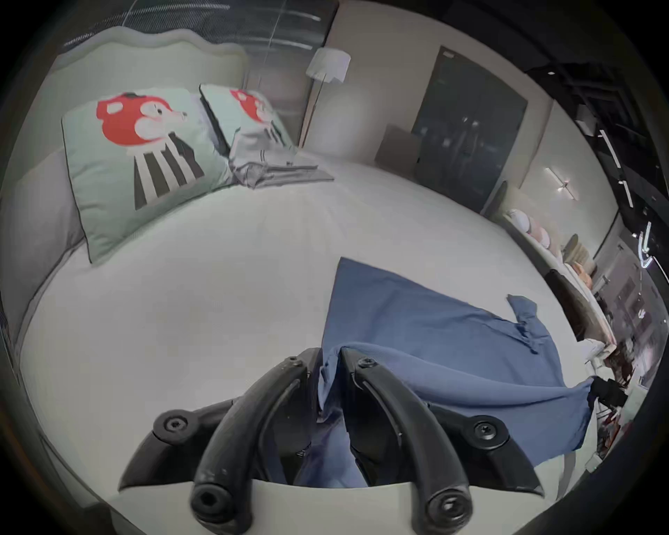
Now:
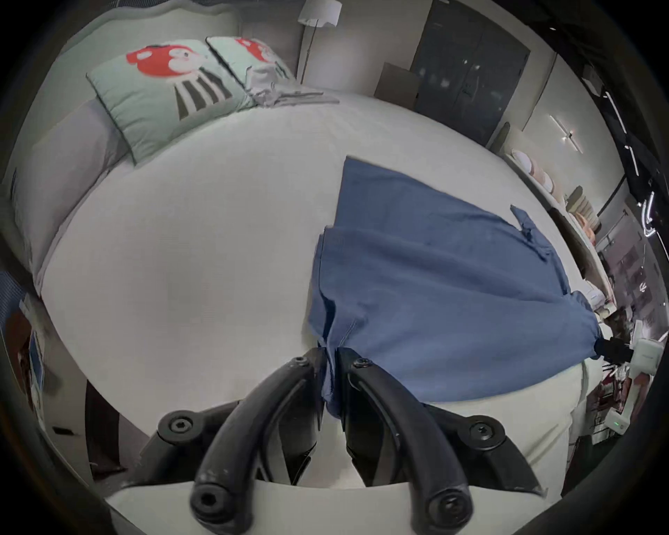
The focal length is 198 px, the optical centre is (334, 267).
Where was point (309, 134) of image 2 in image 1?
[281, 255]
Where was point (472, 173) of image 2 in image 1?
[479, 283]
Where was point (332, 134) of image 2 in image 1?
[312, 253]
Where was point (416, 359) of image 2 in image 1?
out of view
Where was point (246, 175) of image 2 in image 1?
[187, 350]
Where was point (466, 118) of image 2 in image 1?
[464, 180]
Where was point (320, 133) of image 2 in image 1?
[295, 253]
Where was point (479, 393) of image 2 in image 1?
out of view
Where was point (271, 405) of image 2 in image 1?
on the gripper
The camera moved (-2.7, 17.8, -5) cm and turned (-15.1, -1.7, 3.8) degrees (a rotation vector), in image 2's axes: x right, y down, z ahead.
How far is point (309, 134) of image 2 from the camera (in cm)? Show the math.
Match in image 1: (281, 255)
Lens distortion: too large to triangulate
Depth by eye ~ 34.2 cm
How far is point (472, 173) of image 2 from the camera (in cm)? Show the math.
Match in image 1: (479, 283)
Lens distortion: too large to triangulate
Depth by eye ~ 43.7 cm
